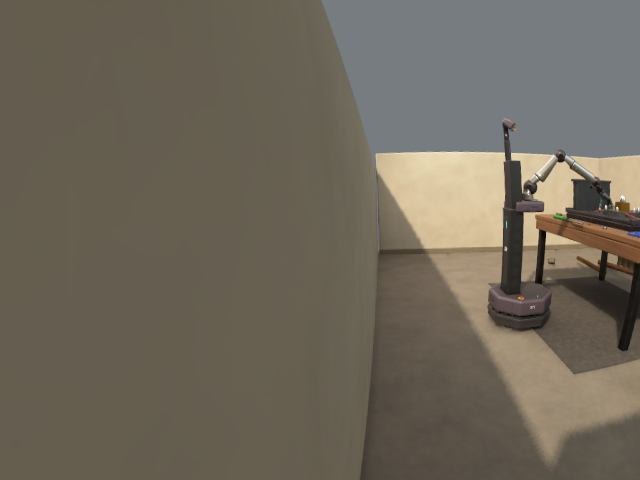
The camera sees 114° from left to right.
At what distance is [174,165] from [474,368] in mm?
2062

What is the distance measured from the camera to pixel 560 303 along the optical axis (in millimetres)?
2396

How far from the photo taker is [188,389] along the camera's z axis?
92mm

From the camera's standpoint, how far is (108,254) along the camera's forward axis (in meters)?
0.064

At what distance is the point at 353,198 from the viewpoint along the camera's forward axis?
725 millimetres

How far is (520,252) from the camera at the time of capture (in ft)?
6.917

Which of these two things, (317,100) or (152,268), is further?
(317,100)

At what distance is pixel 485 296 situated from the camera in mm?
2868

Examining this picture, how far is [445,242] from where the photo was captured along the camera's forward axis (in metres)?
4.851

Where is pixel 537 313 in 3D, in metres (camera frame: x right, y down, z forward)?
(1.630, 0.551, 1.990)

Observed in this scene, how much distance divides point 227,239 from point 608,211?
309.6cm

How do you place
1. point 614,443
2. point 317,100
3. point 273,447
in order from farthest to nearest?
point 614,443
point 317,100
point 273,447

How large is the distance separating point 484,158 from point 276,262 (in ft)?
17.109

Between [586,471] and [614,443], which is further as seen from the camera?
[614,443]

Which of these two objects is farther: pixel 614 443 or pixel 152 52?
pixel 614 443

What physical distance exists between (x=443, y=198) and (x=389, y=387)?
3758mm

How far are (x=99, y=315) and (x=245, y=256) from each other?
86 mm

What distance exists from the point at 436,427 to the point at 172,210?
1589mm

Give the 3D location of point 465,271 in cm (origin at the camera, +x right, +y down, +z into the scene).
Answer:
(184.3, 39.9, 378.4)

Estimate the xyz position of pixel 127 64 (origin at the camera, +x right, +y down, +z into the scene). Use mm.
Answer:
(-51, -46, 65)

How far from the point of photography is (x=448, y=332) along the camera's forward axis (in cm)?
223.5

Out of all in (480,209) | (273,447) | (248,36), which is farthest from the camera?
(480,209)

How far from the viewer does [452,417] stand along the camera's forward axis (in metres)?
1.317
